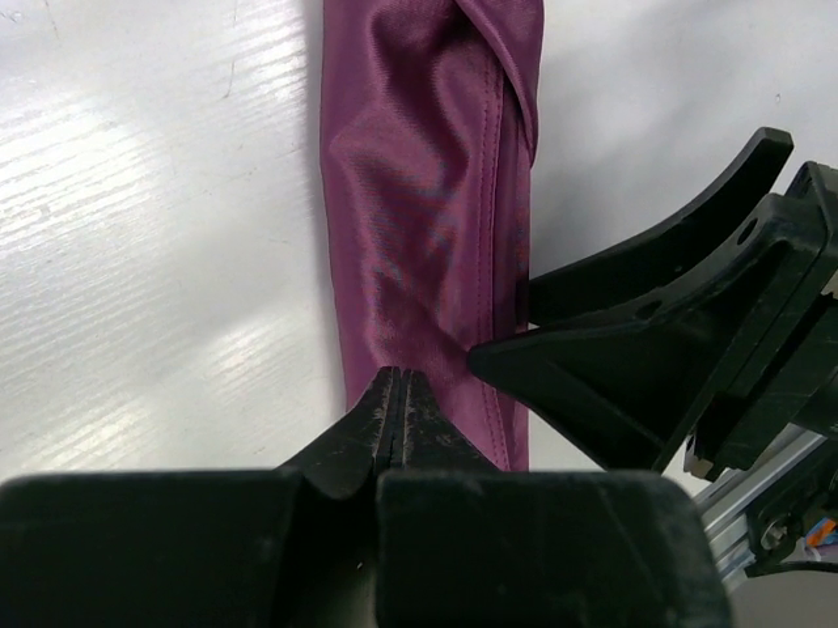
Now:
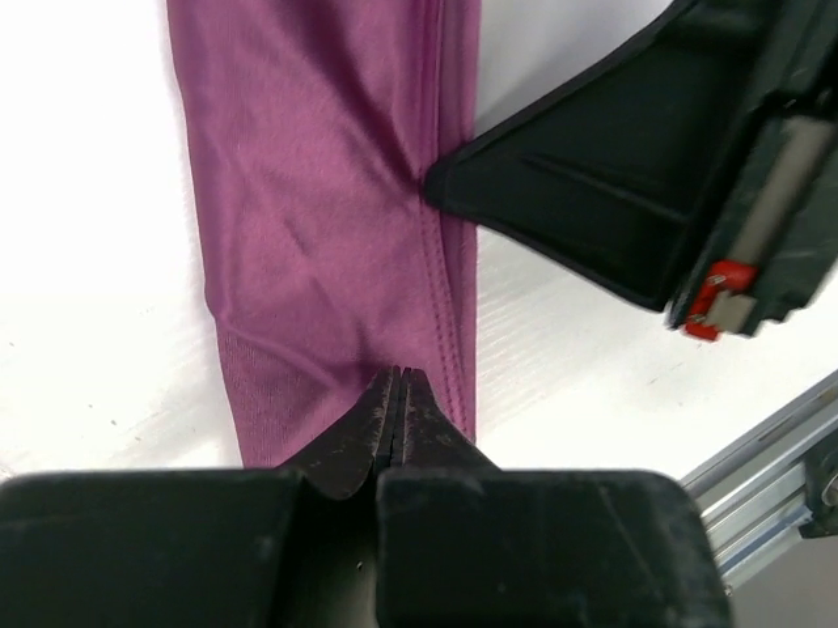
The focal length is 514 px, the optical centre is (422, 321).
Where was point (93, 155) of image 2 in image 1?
[233, 353]
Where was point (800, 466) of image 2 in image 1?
[742, 517]
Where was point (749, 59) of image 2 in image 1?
moved
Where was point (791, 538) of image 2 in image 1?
[739, 577]
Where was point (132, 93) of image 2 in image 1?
[261, 312]
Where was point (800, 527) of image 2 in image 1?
[745, 568]
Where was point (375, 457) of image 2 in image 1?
on the gripper
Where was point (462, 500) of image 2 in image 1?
on the gripper
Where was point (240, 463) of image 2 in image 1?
hidden
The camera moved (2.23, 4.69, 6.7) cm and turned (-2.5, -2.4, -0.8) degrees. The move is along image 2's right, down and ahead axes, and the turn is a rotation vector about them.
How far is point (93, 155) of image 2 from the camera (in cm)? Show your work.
In image 1: (233, 353)
Lens distortion: small
Without the rotation = (233, 353) rotated by (2.5, 2.4, 0.8) degrees = (257, 328)
Shift in y = 328 - 155 = 173 px
Pixels from centre = 328 - 321 = 7 px
Depth = (focal length * move down - pixels from centre * move ahead) / shift = (514 * 4.69 - 7 * 6.7) / 173 = (2410.66 - 46.9) / 173 = 2363.76 / 173 = 13.7 cm
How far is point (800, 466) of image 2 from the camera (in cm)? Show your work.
In image 1: (742, 517)
Lens distortion: small
Without the rotation = (742, 517) rotated by (2.5, 2.4, 0.8) degrees = (765, 501)
Shift in x = 765 - 800 = -35 px
Pixels from centre = 765 - 422 = 343 px
Depth = (focal length * move right - pixels from centre * move ahead) / shift = (514 * 2.23 - 343 * 6.7) / (-35) = (1146.22 - 2298.1) / (-35) = -1151.88 / (-35) = 32.9 cm
